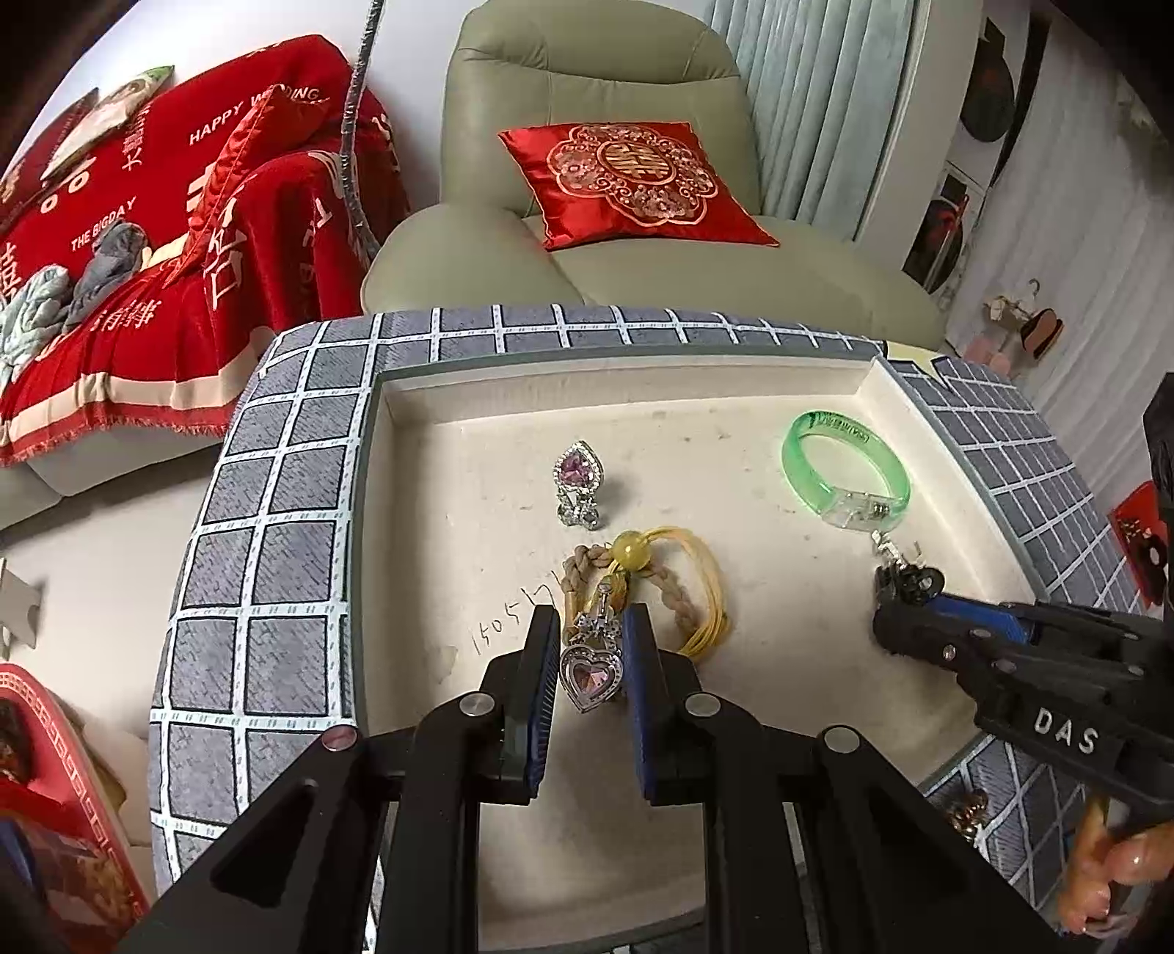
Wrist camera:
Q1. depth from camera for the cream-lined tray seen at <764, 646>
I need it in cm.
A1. 15.2

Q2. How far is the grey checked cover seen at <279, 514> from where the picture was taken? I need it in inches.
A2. 6.3

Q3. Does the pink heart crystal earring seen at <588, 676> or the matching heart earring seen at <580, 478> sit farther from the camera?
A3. matching heart earring

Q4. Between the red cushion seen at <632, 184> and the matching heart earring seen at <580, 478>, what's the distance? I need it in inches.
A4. 27.4

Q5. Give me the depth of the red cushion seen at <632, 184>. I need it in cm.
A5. 61.8

